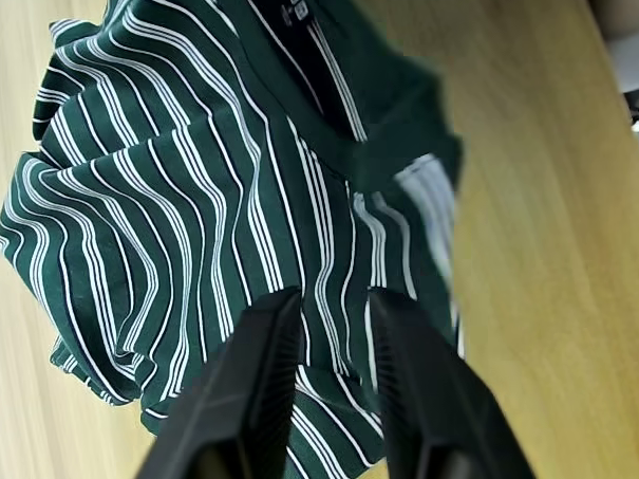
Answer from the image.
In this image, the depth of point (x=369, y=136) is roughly 0.15 m.
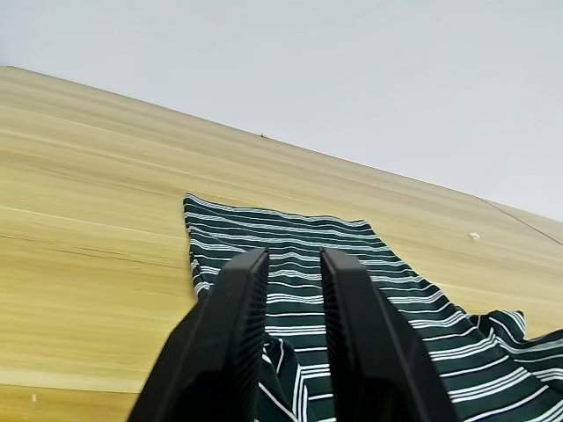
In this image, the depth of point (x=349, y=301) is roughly 0.06 m.
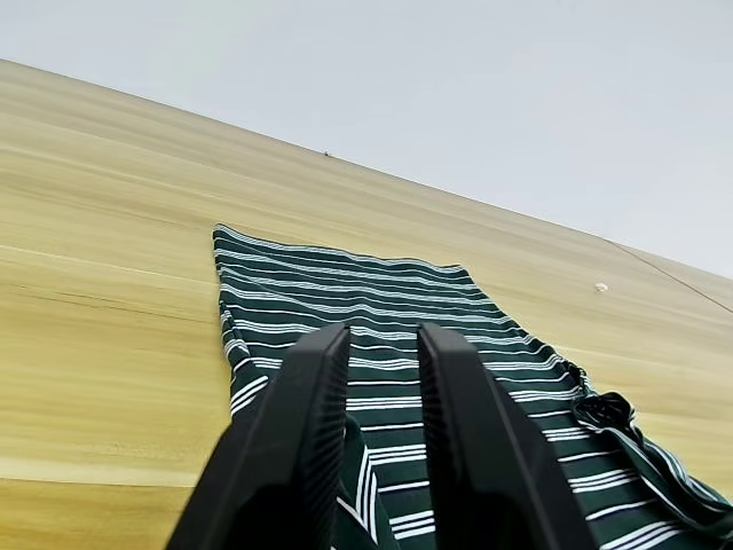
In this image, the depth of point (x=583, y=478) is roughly 0.23 m.
